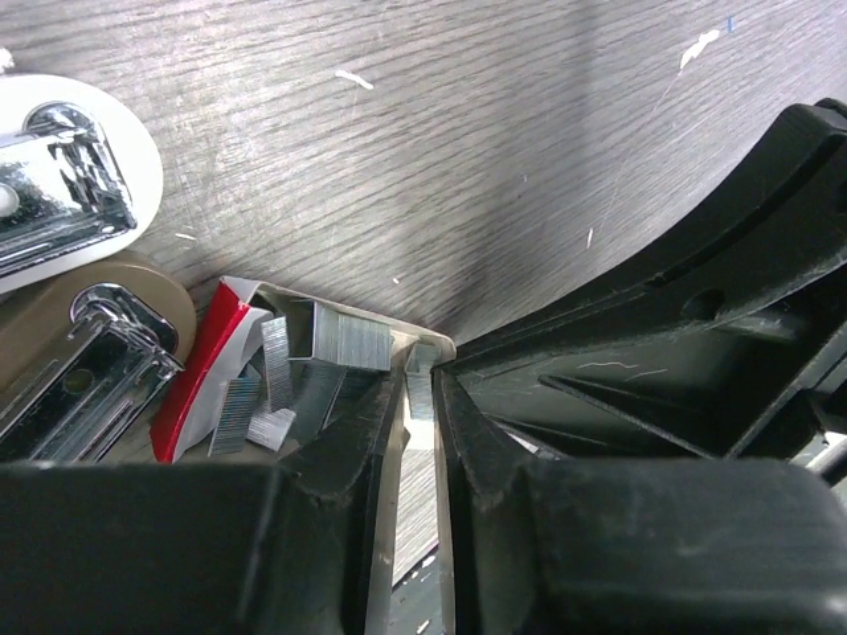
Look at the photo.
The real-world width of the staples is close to 12 mm.
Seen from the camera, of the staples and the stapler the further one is the staples.
